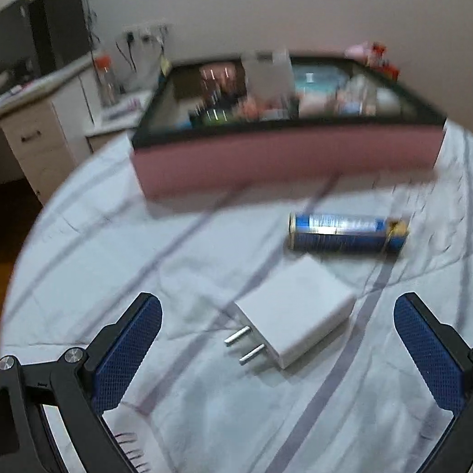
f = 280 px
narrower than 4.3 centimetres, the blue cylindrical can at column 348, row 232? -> Yes.
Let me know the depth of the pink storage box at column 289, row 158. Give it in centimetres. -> 21.6
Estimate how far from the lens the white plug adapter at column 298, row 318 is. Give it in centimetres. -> 12.2
